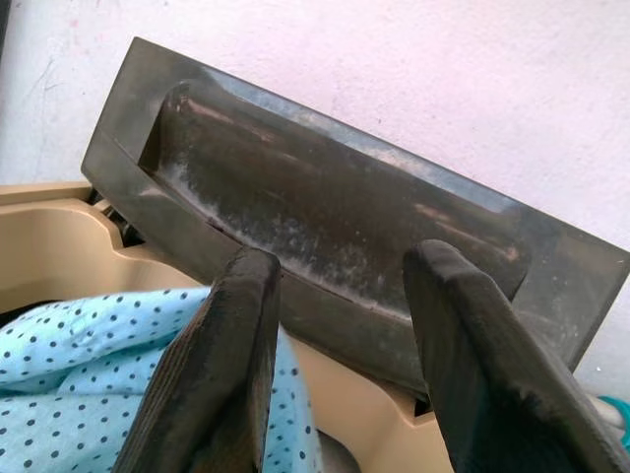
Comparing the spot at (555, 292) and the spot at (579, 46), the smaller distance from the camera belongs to the spot at (555, 292).
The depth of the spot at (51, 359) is 5.8 inches.
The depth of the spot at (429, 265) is 3.4 inches.
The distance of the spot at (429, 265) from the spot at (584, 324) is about 9.8 inches.
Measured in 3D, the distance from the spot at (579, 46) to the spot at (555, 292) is 10.7 inches.
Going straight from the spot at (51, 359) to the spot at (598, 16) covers 20.1 inches.
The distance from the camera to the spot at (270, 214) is 13.2 inches.
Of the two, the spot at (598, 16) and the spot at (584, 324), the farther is the spot at (598, 16).
